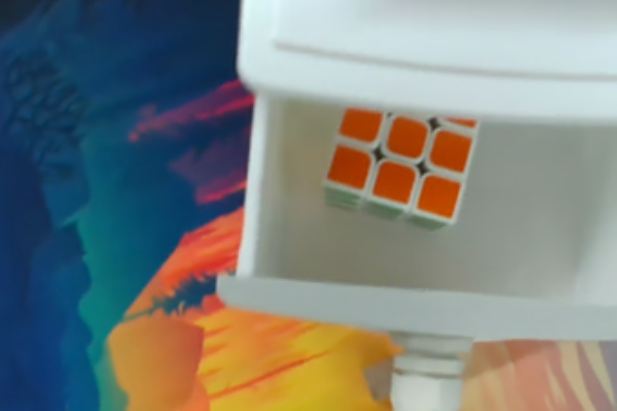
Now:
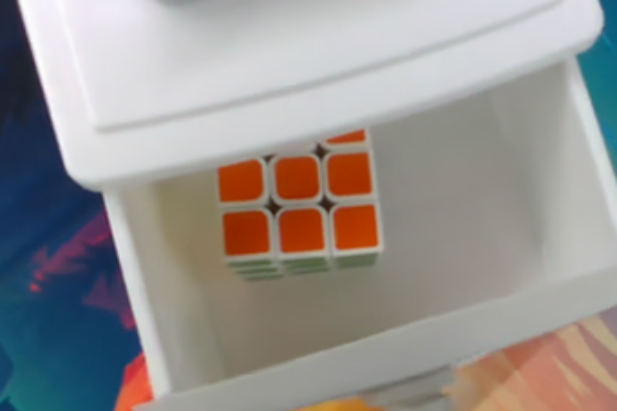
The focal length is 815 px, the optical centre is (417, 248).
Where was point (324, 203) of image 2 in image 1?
[421, 167]
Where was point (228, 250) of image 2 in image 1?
[330, 176]
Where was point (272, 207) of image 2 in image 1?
[377, 154]
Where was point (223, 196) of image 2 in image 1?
[342, 130]
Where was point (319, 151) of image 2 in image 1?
[433, 122]
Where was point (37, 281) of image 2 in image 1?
[137, 132]
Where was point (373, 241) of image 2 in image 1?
[448, 213]
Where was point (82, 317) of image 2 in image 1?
[163, 177]
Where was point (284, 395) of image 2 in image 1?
[342, 310]
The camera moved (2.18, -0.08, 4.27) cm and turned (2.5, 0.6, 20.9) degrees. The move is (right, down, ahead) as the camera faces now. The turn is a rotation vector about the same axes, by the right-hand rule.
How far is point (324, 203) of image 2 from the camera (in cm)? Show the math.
Match in image 1: (421, 167)
Lens distortion: small
Corrected for the turn = (421, 167) rotated by (-2.5, -0.6, -20.9) degrees = (390, 207)
Disparity in x = 390 − 324 = 66 px
Pixels from centre = 390 − 417 = -27 px
Depth = (focal length × move right − pixels from centre × move ahead) / disparity = (815 × 2.18 − (-27) × 4.27) / 66 = (1776.7 − (-115.29)) / 66 = 1891.99 / 66 = 28.7 cm
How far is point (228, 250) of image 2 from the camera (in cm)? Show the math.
Match in image 1: (330, 176)
Lens distortion: small
Corrected for the turn = (330, 176) rotated by (-2.5, -0.6, -20.9) degrees = (308, 248)
Disparity in x = 308 − 228 = 80 px
Pixels from centre = 308 − 417 = -109 px
Depth = (focal length × move right − pixels from centre × move ahead) / disparity = (815 × 2.18 − (-109) × 4.27) / 80 = (1776.7 − (-465.43)) / 80 = 2242.13 / 80 = 28.0 cm
